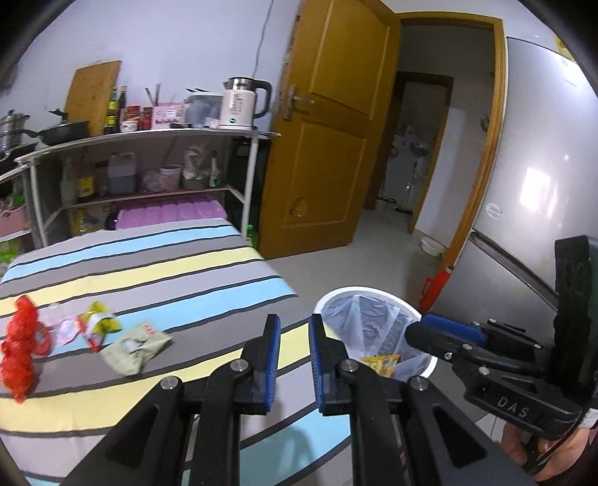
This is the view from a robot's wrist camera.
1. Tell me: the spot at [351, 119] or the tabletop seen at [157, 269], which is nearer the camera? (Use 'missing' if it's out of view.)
the tabletop seen at [157, 269]
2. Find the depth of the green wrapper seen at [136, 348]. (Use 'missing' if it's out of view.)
18.5cm
